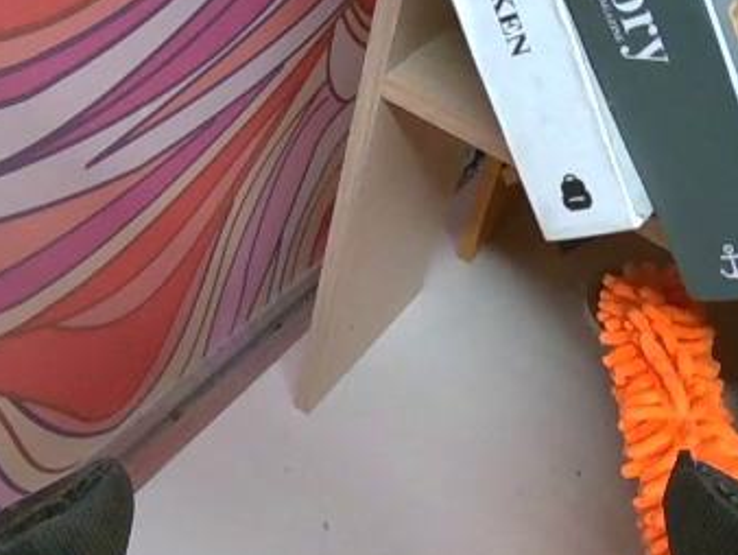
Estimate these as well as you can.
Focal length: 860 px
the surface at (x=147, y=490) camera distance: 49.1 cm
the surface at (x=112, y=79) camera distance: 40.3 cm
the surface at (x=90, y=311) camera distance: 48.1 cm
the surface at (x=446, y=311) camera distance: 63.8 cm
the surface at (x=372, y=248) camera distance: 49.0 cm
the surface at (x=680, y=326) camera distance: 42.2 cm
